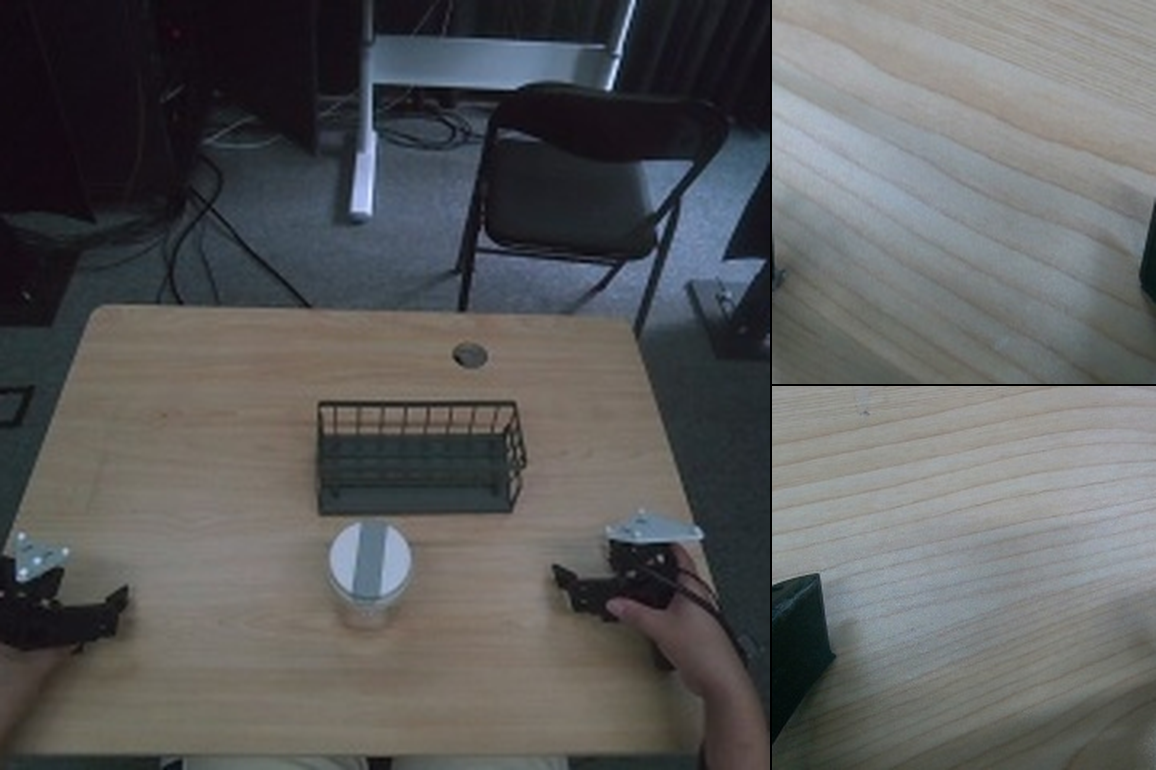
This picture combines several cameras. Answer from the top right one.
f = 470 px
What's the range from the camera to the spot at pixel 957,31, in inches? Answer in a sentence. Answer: The z-distance from the camera to the spot at pixel 957,31 is 5.3 inches.
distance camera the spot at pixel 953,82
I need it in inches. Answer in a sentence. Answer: The spot at pixel 953,82 has a depth from the camera of 5.0 inches.
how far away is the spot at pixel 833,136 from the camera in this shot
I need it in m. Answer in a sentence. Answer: The distance between the lens and the spot at pixel 833,136 is 0.116 metres.
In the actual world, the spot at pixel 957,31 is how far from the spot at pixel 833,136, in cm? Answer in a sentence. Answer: Going straight from the spot at pixel 957,31 to the spot at pixel 833,136 covers 4.9 centimetres.
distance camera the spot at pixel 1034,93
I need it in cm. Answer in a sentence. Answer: The z-distance from the camera to the spot at pixel 1034,93 is 12.7 centimetres.
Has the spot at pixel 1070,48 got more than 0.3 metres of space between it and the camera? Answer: Nope.
